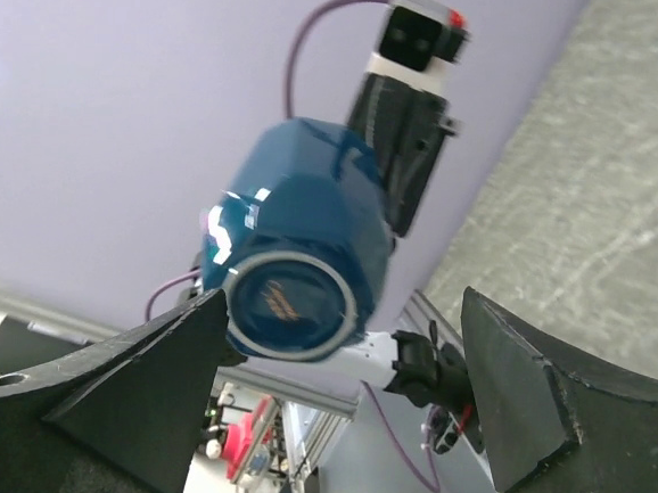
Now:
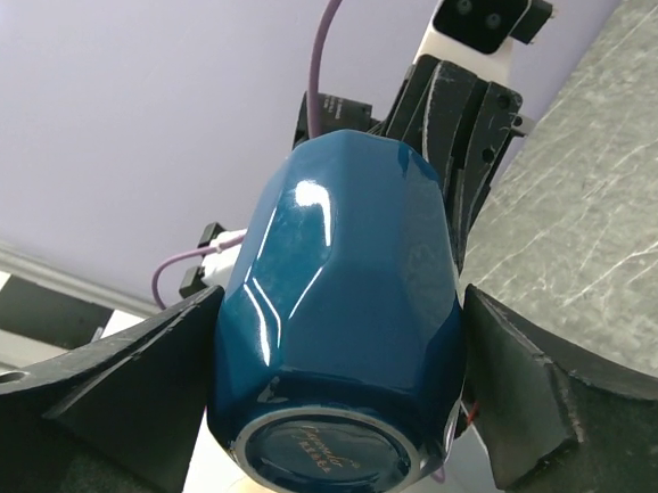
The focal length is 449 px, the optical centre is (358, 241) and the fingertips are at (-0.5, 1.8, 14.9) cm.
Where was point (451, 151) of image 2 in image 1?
[390, 142]
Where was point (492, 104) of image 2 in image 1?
[422, 106]
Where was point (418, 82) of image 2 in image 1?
[365, 92]
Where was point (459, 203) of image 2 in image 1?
[395, 178]
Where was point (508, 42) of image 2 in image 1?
[434, 61]
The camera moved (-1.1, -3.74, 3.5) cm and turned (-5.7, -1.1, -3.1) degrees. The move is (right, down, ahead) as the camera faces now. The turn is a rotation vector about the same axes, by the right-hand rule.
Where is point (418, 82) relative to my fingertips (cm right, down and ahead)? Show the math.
In image 1: (365, 92)
Lens distortion: small
Corrected for the turn = (365, 92) rotated by (5.7, 1.1, 3.1) degrees = (384, 41)
Parallax in y = 41 - 82 = -41 px
Pixels from centre = 41 - 241 = -200 px
Depth = (focal length * move down - pixels from centre * move ahead) / parallax = (449 * (-3.74) - (-200) * 3.5) / (-41) = (-1679.26 - (-700)) / (-41) = -979.26 / (-41) = 23.9 cm
Right of the camera = (x - centre x) * depth / focal length = (418 - 358) * 23.9 / 449 = 3.2 cm
Down from the camera = (y - centre y) * depth / focal length = (82 - 241) * 23.9 / 449 = -8.5 cm
Offset = (right, down, depth) - fingertips = (3.2, -8.5, 23.9) - (-0.5, 1.8, 14.9) = (3.7, -10.3, 9.0) cm
Between the fingers? no
